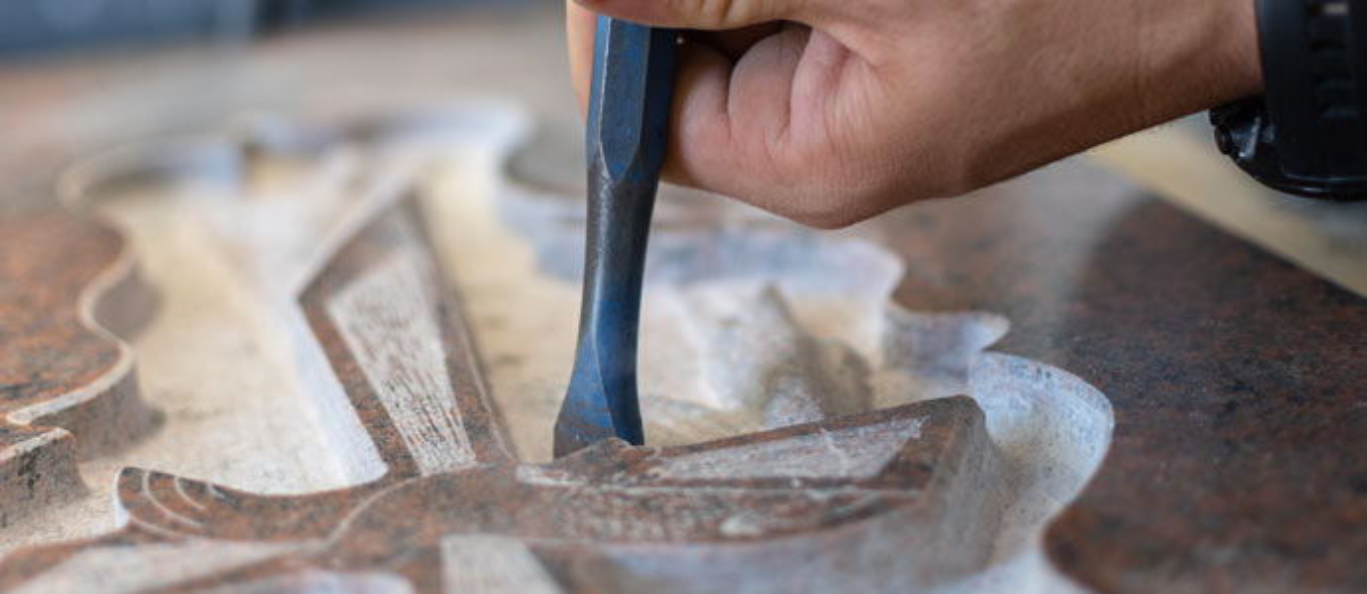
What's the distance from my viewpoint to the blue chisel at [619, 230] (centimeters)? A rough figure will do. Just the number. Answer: 41
